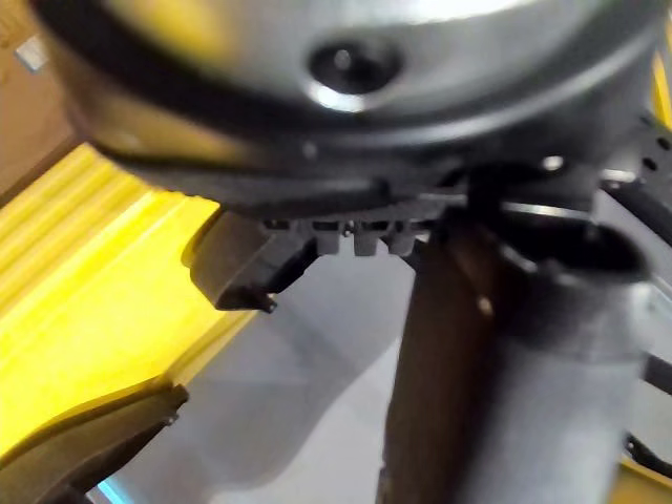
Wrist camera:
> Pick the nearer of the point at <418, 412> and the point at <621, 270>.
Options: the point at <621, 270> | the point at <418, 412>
the point at <621, 270>
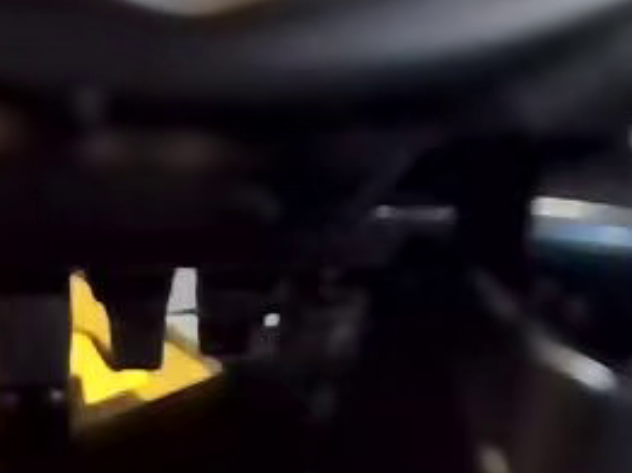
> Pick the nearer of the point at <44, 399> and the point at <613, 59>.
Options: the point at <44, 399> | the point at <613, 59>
the point at <613, 59>
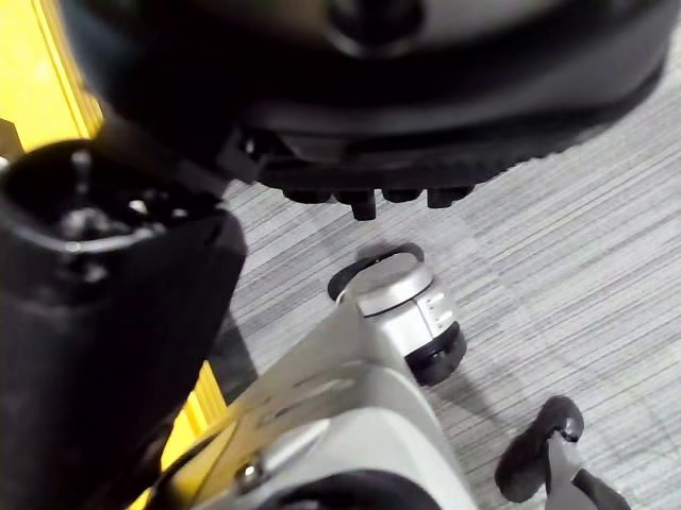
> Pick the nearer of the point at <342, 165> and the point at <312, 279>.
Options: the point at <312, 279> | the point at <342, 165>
the point at <342, 165>
